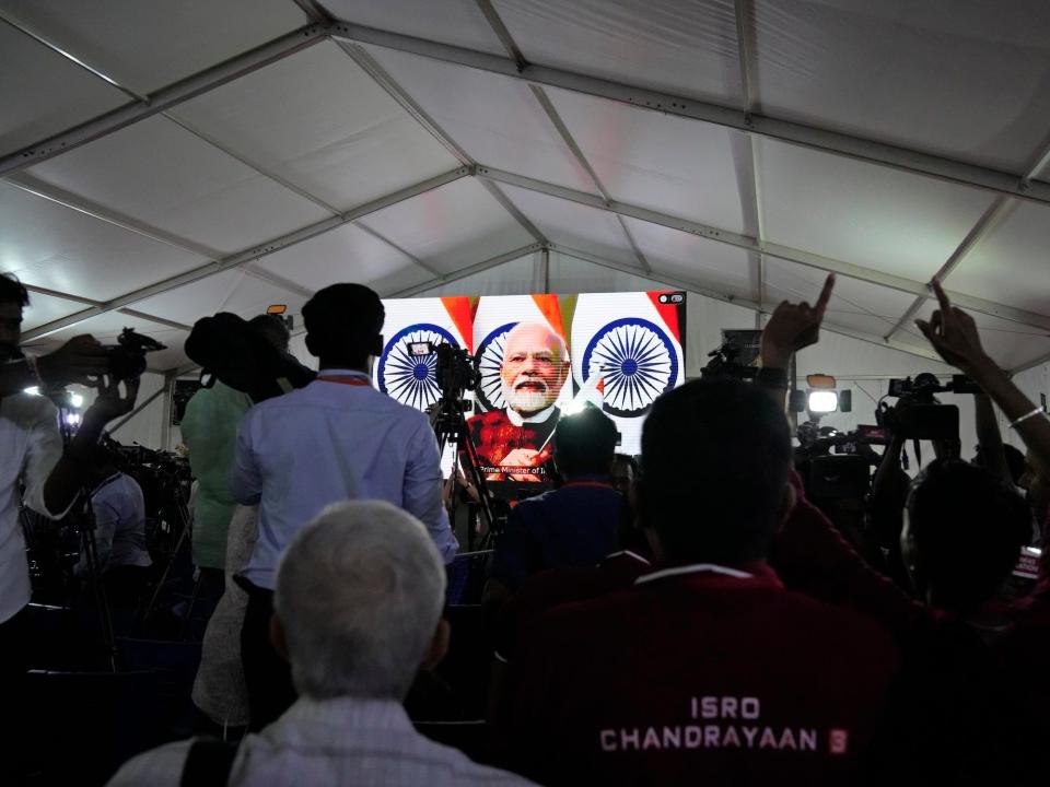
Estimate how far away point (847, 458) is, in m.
2.02
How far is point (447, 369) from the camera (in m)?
3.44
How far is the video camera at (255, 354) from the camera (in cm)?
189.5
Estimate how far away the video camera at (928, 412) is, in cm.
216.8
